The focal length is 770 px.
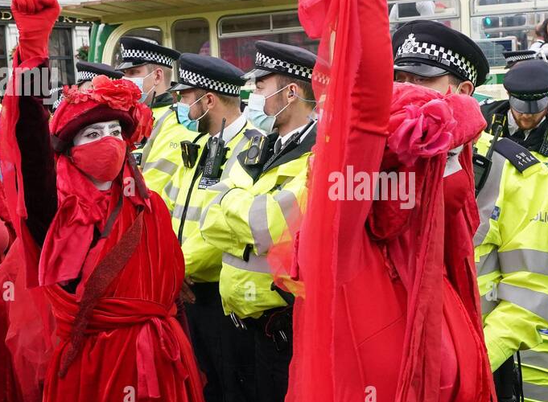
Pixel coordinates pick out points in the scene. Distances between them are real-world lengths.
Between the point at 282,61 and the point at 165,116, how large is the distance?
1.78 metres

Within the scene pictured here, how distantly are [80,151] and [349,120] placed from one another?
6.12 ft

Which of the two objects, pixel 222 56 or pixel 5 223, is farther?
pixel 222 56

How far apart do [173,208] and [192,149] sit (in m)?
0.37

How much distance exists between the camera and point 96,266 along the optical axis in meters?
3.16

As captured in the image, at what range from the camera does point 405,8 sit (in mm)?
10716

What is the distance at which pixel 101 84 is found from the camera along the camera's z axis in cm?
332

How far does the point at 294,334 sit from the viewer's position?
1.96 meters

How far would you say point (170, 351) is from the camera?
3.25 metres

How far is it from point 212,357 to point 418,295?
2.74 meters

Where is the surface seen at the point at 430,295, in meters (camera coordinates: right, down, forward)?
(0.38, 0.23, 1.87)

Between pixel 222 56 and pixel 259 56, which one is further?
pixel 222 56

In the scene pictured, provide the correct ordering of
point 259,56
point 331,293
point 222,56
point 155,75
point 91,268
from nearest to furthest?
point 331,293, point 91,268, point 259,56, point 155,75, point 222,56

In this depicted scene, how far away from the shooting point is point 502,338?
2.78 m

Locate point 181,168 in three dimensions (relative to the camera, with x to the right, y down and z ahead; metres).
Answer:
(-0.56, -0.20, 4.84)

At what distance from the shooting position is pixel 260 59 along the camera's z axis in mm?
4047

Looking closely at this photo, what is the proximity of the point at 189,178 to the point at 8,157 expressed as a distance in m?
1.64

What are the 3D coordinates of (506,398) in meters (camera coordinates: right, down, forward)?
(0.93, 0.79, 2.98)

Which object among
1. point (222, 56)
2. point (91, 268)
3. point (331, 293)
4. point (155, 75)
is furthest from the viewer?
point (222, 56)

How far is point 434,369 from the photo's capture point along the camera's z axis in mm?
1844

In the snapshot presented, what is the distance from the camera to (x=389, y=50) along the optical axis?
1653 millimetres

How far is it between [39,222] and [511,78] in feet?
9.14

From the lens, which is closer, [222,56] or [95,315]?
[95,315]
